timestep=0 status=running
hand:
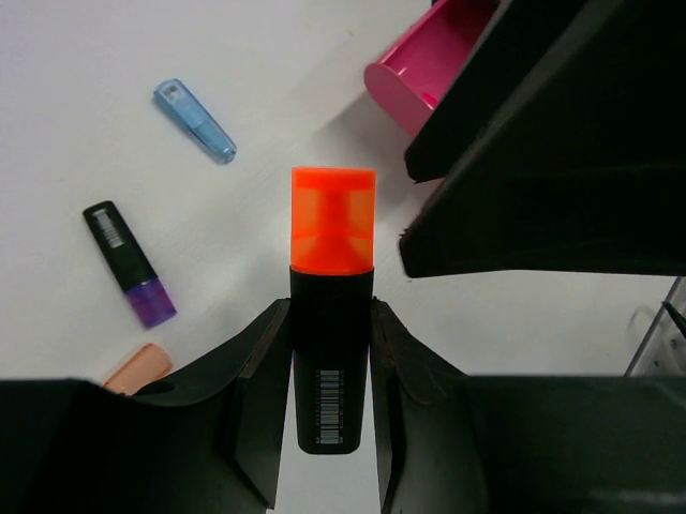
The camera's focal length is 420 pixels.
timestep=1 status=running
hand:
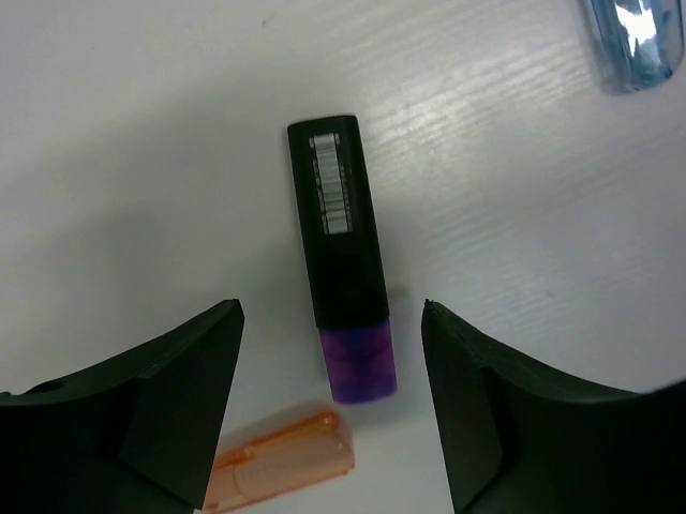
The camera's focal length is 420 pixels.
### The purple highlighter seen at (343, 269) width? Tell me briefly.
Probably around 2.6 cm.

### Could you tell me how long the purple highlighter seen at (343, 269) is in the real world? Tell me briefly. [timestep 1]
10.5 cm, roughly.

